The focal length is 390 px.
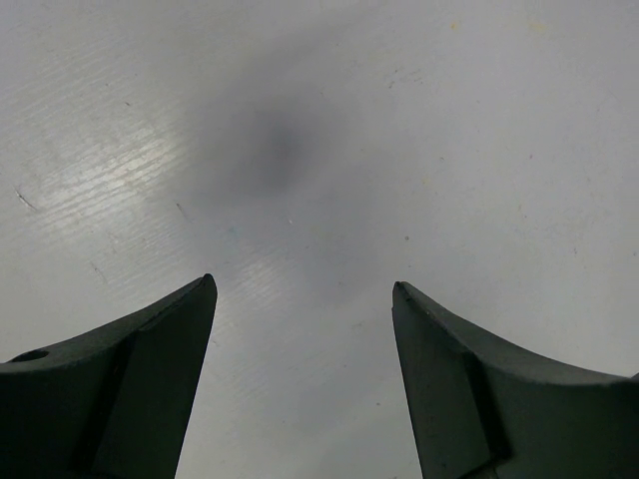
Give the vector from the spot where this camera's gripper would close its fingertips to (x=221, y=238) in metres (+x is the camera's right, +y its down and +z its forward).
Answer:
(-0.058, -0.020, 0.108)

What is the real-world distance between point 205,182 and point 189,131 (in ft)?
0.10

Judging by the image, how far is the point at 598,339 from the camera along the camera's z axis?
1.257 feet

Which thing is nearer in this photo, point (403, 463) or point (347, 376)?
point (347, 376)

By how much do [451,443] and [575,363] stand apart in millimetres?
380

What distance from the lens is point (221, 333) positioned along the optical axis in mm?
273

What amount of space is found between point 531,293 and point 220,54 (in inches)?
12.39

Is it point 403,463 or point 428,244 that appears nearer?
point 428,244

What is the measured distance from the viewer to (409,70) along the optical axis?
0.869 feet

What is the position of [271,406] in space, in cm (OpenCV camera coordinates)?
(-3.6, 12.6, 29.8)

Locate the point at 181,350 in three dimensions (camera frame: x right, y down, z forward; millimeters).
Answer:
(-40, 32, 115)

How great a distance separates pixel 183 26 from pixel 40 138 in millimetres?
102

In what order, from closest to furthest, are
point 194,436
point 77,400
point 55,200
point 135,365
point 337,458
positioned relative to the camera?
point 77,400 → point 135,365 → point 55,200 → point 194,436 → point 337,458

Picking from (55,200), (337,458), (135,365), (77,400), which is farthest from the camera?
(337,458)

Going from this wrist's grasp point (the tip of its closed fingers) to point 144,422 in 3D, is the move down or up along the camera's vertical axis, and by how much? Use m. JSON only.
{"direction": "down", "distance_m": 0.025}

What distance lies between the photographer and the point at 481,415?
7.0 cm

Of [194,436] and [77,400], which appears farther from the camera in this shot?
[194,436]

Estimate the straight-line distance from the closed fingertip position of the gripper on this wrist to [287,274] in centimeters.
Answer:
12.8

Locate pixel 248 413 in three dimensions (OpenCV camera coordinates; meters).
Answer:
(-0.053, 0.130, 0.293)

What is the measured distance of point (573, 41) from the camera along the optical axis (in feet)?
0.97

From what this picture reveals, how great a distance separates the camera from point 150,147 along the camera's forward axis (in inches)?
9.16

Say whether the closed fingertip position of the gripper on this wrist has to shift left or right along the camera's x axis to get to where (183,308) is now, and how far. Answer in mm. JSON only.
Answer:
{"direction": "left", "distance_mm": 34}

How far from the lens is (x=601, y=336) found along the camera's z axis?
38.3 cm

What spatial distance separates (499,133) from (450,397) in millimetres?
264

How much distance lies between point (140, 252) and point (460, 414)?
0.720ft

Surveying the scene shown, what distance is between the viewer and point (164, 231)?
0.25 metres

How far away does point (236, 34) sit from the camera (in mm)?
231
